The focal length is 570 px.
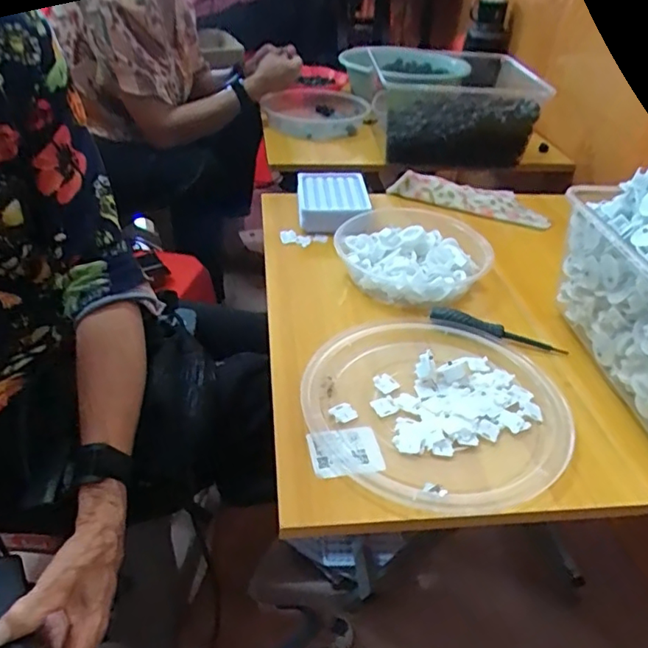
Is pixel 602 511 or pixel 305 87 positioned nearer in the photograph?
pixel 602 511

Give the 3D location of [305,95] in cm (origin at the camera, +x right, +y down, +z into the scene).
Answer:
(-4.6, -56.6, 140.3)

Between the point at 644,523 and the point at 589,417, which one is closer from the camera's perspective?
the point at 589,417

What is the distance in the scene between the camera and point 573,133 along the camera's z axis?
45.28 inches

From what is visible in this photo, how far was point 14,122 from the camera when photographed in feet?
1.628

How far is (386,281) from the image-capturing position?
2.174 ft

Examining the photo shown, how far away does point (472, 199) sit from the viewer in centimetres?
91.8

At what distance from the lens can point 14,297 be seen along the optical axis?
0.571 metres

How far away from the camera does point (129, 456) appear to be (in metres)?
0.511

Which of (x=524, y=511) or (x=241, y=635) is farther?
(x=241, y=635)

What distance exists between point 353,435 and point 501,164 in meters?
0.777

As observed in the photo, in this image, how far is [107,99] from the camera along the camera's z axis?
1.077 meters

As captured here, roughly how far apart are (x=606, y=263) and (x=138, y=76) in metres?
1.094

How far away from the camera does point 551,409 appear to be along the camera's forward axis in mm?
512

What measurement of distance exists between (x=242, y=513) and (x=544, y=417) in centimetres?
36.6

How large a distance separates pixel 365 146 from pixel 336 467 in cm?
95.6

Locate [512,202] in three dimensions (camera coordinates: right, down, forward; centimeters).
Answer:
(30.1, -19.5, 90.8)

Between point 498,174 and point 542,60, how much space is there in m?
0.345

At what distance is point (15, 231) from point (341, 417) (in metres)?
0.364

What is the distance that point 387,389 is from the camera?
54.6 centimetres

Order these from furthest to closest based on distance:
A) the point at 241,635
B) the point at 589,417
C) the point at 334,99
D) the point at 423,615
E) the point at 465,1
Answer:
the point at 465,1 > the point at 334,99 > the point at 423,615 > the point at 241,635 > the point at 589,417

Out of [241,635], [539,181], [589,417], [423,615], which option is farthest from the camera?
[539,181]

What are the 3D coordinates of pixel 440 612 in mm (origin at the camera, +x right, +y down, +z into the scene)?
(186, 459, 903)
